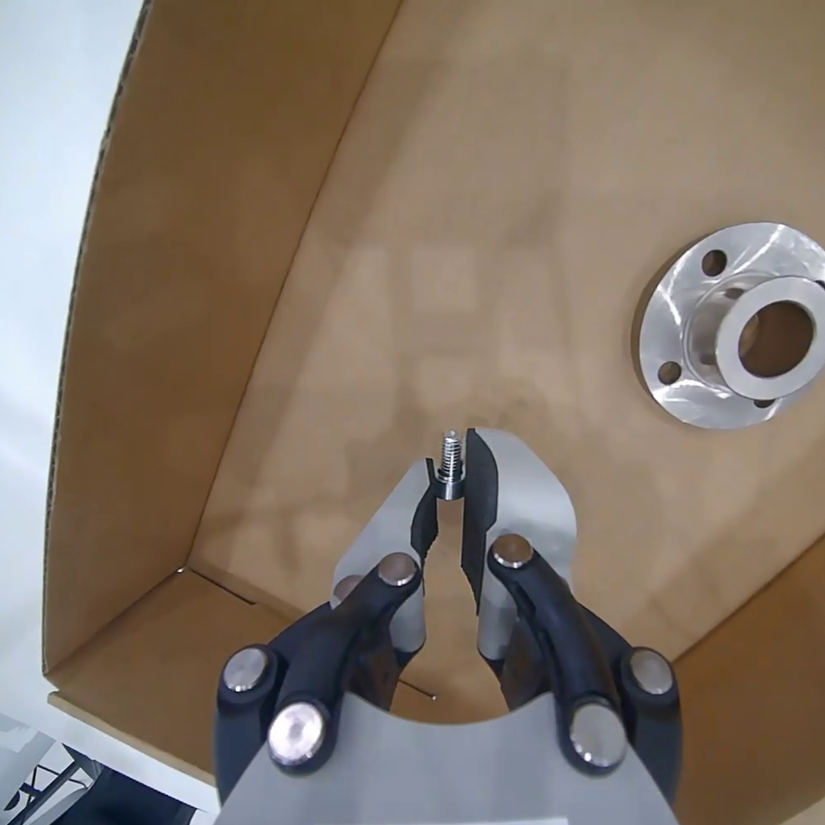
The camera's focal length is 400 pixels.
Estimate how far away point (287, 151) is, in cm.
8.7
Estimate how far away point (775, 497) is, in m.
0.123
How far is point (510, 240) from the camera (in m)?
0.108
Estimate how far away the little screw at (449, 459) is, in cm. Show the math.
Actual size ≈ 2.1 cm
Endpoints: (449, 431), (449, 501)
Size in the image = 501 − 431 = 70 px
Depth = focal length × actual size ÷ size in the image = 400 × 2.1 ÷ 70 = 12.0 cm
